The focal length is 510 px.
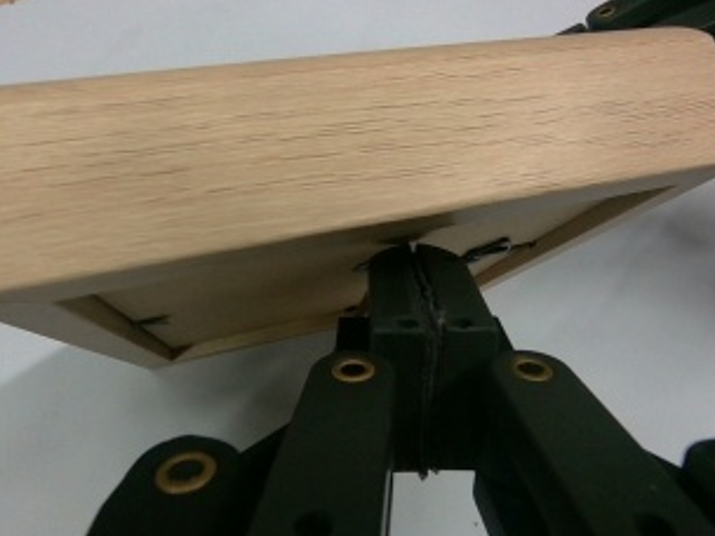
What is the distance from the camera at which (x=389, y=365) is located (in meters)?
0.069

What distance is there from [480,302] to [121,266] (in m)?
0.055

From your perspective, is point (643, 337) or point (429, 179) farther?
point (643, 337)

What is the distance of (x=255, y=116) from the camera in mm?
73

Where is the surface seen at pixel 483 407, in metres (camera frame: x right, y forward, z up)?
(0.019, 0.075, -0.021)

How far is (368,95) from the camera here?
0.077 meters

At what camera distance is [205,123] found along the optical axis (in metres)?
0.071

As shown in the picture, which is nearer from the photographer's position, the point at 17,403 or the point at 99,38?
the point at 17,403

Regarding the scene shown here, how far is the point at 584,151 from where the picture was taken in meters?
0.093

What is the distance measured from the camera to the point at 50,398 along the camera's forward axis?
0.162 m

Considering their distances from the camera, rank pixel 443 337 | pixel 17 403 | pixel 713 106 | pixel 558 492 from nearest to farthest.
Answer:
pixel 558 492
pixel 443 337
pixel 713 106
pixel 17 403

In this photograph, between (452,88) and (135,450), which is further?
(135,450)

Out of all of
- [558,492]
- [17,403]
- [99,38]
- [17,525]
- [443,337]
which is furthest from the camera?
[99,38]

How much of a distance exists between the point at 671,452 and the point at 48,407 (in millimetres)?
202

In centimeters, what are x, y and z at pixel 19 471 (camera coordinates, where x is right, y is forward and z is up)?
(-9.8, 14.8, -5.9)

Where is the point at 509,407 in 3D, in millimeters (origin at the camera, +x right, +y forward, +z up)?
(19, 64, -18)

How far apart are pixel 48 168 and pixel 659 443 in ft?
0.618

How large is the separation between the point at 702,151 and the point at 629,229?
14.3cm

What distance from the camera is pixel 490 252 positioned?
136 millimetres

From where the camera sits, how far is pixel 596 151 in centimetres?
9.3

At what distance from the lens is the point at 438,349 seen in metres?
0.074

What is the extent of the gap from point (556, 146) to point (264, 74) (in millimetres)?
50
